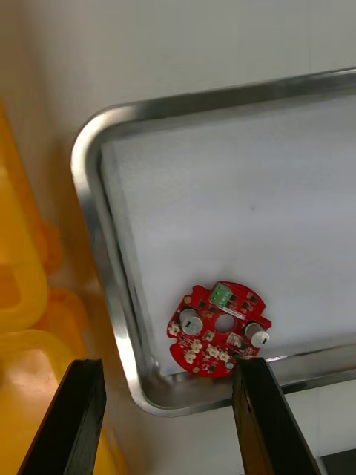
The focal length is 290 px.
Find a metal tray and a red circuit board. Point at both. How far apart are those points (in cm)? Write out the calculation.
Metal tray: at (330, 350), depth ≈ 27.9 cm
Red circuit board: at (208, 352), depth ≈ 25.5 cm
Gap in the image plane ≈ 12.2 cm
Depth gap = 27.9 − 25.5 = 2.4 cm
Distance = √(gap in the image plane² + depth gap²) = √(12.2² + 2.4²) = 12.4 cm
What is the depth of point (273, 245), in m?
0.244
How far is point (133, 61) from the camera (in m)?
0.197
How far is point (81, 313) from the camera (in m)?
0.241
